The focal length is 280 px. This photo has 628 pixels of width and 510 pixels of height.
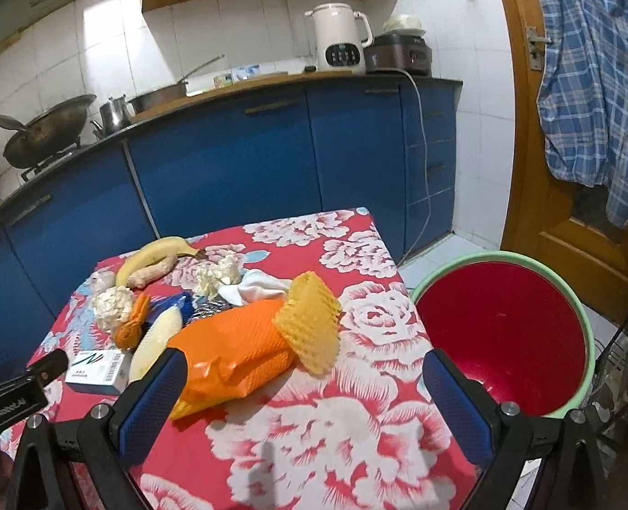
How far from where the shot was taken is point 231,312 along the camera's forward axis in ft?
0.730

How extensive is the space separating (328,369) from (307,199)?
0.645 meters

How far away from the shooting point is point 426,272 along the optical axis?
1143 mm

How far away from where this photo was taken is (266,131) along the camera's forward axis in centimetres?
65.6

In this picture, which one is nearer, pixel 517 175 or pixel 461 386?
pixel 461 386

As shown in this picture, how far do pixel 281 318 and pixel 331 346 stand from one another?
0.048m

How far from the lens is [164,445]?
0.164 m

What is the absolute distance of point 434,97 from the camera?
36.21 inches

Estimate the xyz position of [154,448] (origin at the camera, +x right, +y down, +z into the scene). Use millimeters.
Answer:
(-132, 158, 161)

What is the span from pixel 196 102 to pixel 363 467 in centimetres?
67.3

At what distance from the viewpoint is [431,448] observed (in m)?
0.145

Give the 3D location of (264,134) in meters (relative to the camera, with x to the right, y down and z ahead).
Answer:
(-0.123, -0.309, 0.657)

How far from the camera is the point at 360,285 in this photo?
305 mm

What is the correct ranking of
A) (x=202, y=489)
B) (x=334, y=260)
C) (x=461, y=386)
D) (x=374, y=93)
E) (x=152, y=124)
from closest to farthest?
(x=461, y=386)
(x=202, y=489)
(x=334, y=260)
(x=152, y=124)
(x=374, y=93)

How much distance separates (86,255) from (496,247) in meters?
1.577

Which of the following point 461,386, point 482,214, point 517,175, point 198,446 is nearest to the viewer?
point 461,386

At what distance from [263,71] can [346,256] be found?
107.5cm

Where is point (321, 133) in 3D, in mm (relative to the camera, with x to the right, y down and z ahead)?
(22, -346, 740)

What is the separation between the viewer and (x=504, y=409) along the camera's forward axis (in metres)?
0.060

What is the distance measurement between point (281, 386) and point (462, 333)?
0.325 metres

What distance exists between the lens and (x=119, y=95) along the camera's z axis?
2.451 feet

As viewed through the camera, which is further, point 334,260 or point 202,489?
point 334,260

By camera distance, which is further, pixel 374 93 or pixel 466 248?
pixel 466 248
